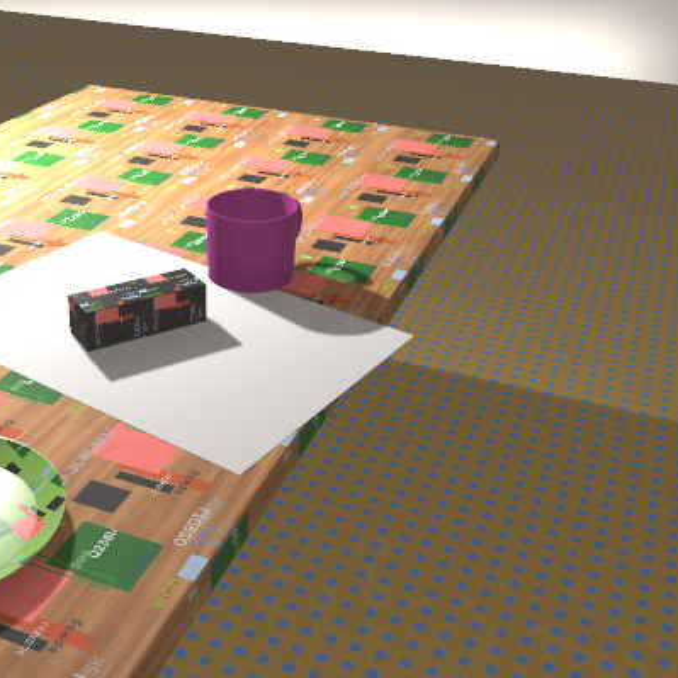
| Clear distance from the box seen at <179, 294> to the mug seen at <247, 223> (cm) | 5.0 |
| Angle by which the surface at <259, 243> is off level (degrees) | 89 |
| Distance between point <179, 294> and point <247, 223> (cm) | 10.6 |
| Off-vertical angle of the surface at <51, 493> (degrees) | 60 |
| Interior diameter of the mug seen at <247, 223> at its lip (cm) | 8.9 |
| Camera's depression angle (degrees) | 29 |
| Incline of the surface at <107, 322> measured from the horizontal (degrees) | 90 |
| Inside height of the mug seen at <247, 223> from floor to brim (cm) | 7.1 |
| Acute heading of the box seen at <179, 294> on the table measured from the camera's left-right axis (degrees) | 35 |
